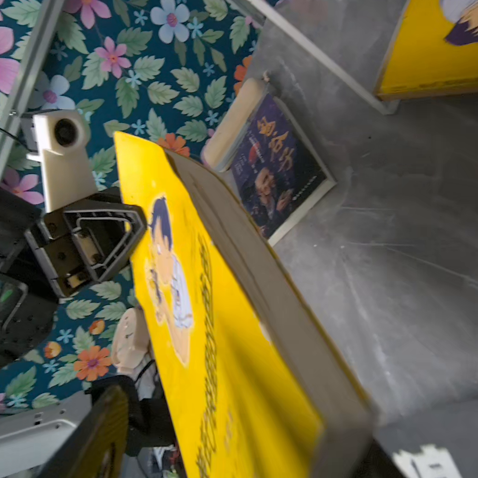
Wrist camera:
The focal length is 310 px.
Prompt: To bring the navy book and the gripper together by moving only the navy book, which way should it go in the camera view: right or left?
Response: Left

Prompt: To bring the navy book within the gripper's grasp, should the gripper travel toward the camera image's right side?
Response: Yes

